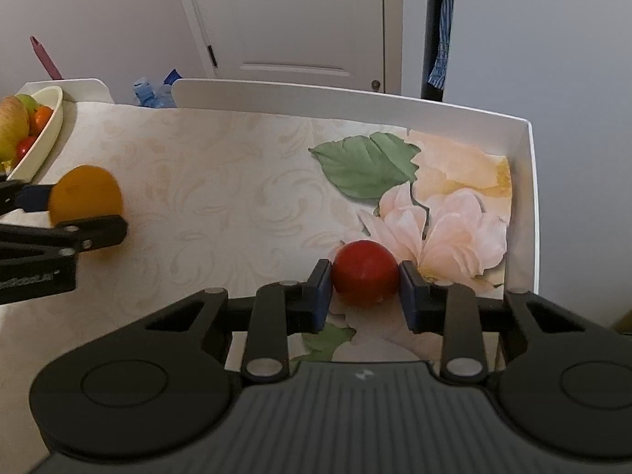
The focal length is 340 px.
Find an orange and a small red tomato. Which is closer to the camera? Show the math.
Orange: at (88, 192), depth ≈ 16.0 cm
Small red tomato: at (364, 274), depth ≈ 13.4 cm
Compare the depths: 13.4 < 16.0
Answer: small red tomato
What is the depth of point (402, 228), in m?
0.19
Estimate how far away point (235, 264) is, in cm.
18.0
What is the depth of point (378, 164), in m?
0.21
